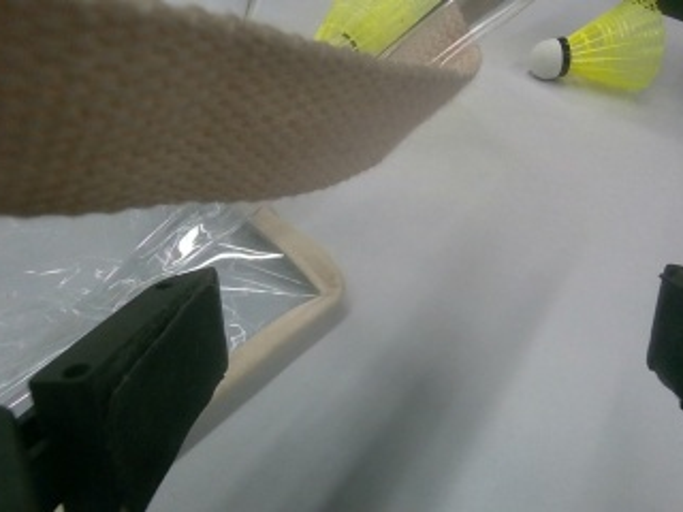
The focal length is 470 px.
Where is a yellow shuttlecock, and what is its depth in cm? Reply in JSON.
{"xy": [611, 52], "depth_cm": 31.6}
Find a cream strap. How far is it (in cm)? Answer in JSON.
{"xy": [124, 103], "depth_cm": 3.9}
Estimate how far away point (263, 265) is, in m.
0.169
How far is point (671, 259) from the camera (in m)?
0.226
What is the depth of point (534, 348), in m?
0.175
